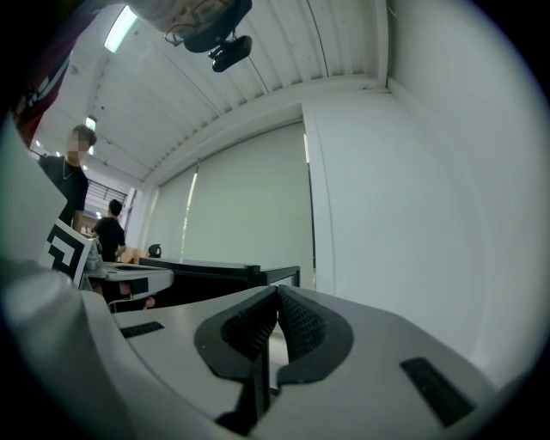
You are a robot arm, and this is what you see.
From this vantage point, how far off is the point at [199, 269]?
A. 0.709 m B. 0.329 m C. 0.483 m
B
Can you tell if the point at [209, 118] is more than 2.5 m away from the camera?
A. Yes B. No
B
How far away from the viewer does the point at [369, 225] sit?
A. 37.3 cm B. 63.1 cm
B
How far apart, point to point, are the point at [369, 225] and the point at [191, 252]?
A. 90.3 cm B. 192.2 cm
B
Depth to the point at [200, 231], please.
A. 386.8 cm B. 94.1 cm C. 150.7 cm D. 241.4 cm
C
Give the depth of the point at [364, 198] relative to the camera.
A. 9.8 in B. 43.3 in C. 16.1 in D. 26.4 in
D
